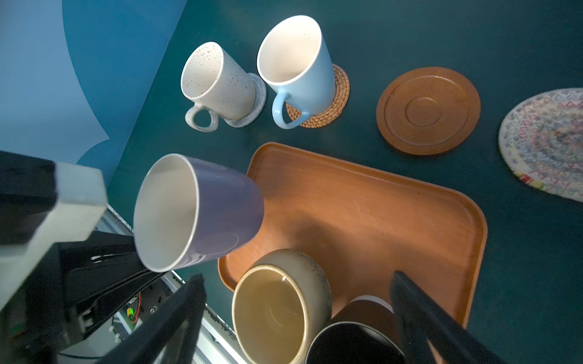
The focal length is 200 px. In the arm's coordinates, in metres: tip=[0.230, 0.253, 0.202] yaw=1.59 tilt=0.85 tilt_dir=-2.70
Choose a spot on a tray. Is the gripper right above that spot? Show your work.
Tray: at (378, 220)
Going straight down, the gripper lands at: (354, 250)
Error right in the image ≈ 0.032 m
Error up in the image ≈ 0.033 m
Image right, in the arm's axes = (cos(yaw), sin(yaw)) = (cos(1.59), sin(1.59)) = (-0.019, 1.000)
Image up, in the arm's axes = (-sin(yaw), cos(yaw)) = (-1.000, -0.019)
Move = error right · image right + error up · image up = 0.032 · (-0.019, 1.000) + 0.033 · (-1.000, -0.019) = (-0.034, 0.031) m
Target = tip + move = (0.230, 0.253) + (-0.034, 0.031) = (0.196, 0.284) m
Length of the move = √((-0.034)² + 0.031²) = 0.046 m
Lined up (within 0.02 m)? 0.046 ≥ 0.02, so no
